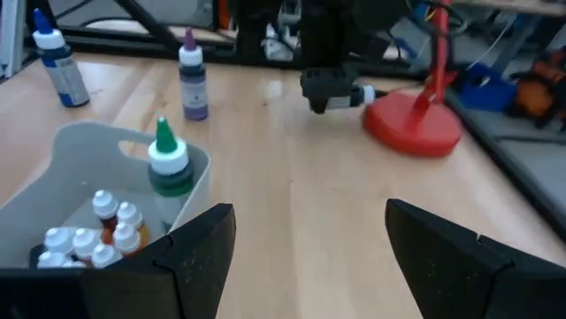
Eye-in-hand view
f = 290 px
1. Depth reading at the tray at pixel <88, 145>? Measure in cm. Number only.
25.6
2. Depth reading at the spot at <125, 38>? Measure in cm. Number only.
54.3
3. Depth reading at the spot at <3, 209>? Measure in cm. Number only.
20.2
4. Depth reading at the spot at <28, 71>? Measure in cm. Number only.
45.0
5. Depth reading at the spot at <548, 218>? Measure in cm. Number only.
32.9
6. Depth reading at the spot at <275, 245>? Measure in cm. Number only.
26.9
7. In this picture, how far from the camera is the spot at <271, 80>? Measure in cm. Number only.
51.8
